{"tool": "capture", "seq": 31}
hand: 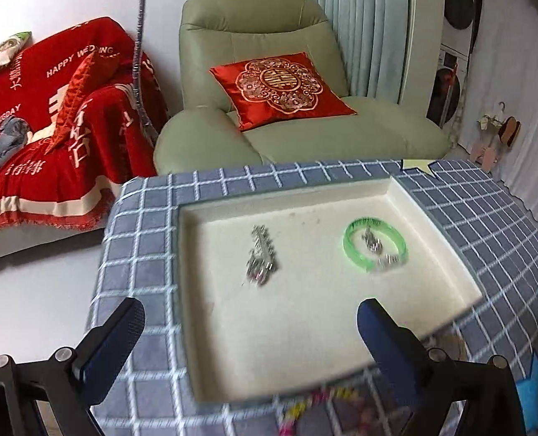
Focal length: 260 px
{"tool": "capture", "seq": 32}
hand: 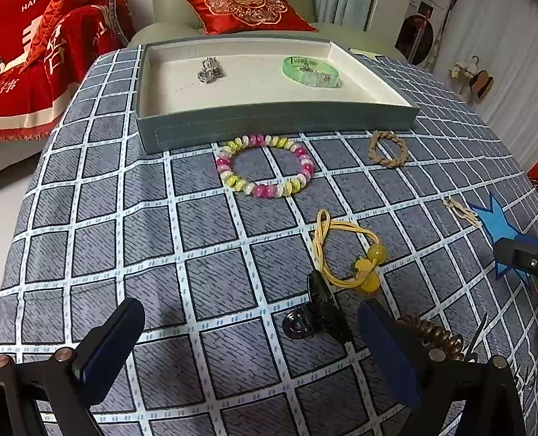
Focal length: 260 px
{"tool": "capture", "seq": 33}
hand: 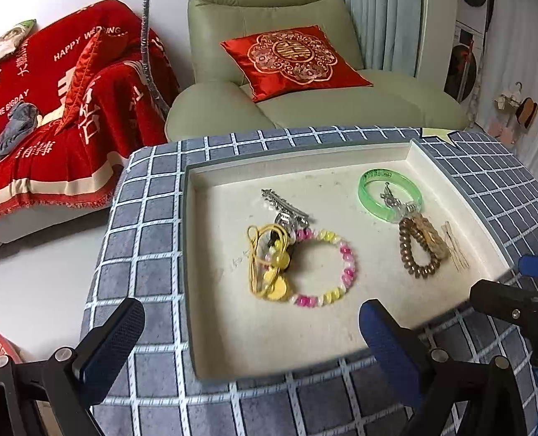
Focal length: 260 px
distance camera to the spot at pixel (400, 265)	21 cm
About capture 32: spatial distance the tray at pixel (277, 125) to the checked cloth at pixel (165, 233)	13 cm
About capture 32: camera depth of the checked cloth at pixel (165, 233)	15 cm
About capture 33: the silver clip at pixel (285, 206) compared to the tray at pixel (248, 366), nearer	The tray
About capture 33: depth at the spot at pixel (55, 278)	81 cm
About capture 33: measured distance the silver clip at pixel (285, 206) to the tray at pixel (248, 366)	15 cm
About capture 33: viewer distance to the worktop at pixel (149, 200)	27 cm
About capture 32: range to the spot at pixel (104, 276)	13 cm
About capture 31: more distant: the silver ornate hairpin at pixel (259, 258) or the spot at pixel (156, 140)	The spot at pixel (156, 140)
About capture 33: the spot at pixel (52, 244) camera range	92 cm
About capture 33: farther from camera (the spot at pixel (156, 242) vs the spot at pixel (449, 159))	The spot at pixel (449, 159)
